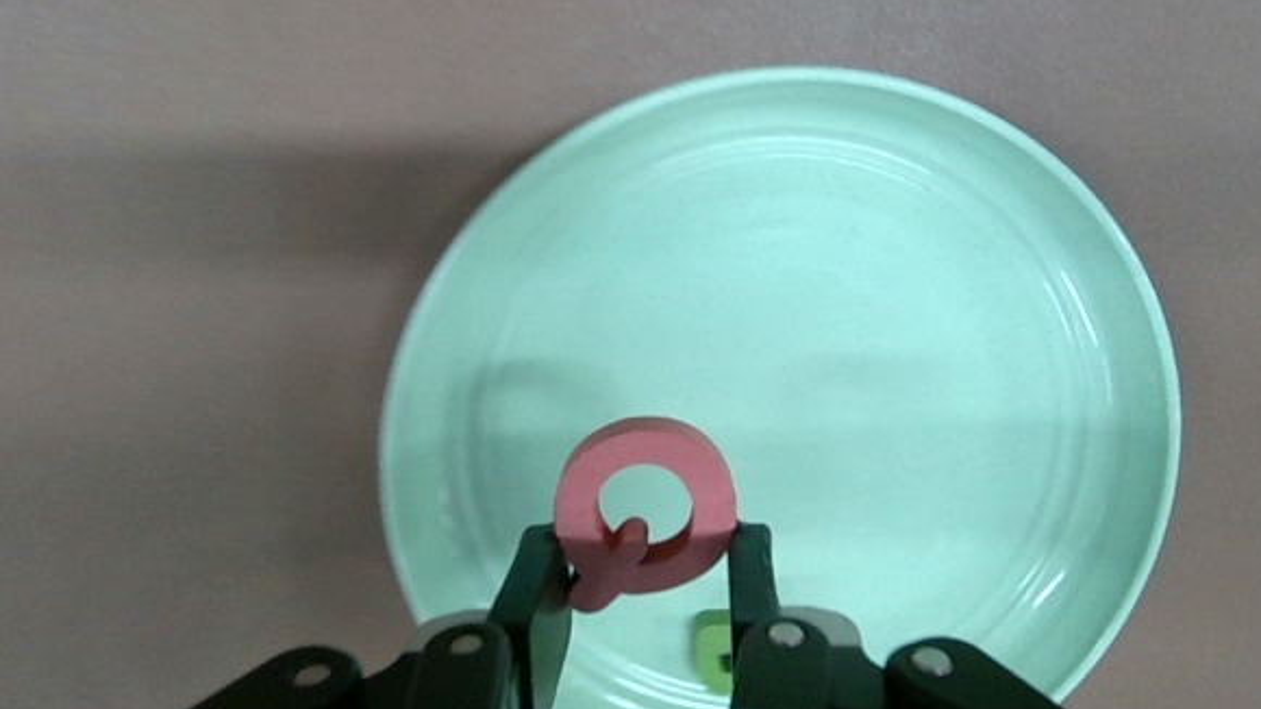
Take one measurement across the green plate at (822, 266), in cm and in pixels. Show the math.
Real size ≈ 18.7 cm
Opposite edges: (411, 317), (1177, 411)
Size in pixels = √((1177 - 411)² + (411 - 317)²) = 772 px
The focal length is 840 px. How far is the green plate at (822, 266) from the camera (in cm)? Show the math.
Distance = focal length · real size / size in pixels = 840 · 18.7 / 772 = 20.3 cm
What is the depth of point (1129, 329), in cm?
20.8
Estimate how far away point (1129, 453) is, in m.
0.218
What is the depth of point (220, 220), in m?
0.209
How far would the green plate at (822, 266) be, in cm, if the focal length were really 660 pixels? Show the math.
Distance = focal length · real size / size in pixels = 660 · 18.7 / 772 = 16.0 cm
